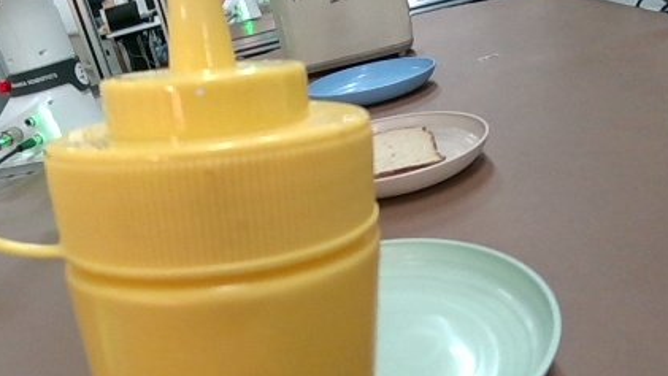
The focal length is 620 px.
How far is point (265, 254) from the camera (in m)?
0.09
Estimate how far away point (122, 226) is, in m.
0.08
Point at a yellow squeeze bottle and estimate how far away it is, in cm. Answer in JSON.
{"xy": [216, 208], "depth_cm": 8.1}
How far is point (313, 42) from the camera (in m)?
1.14
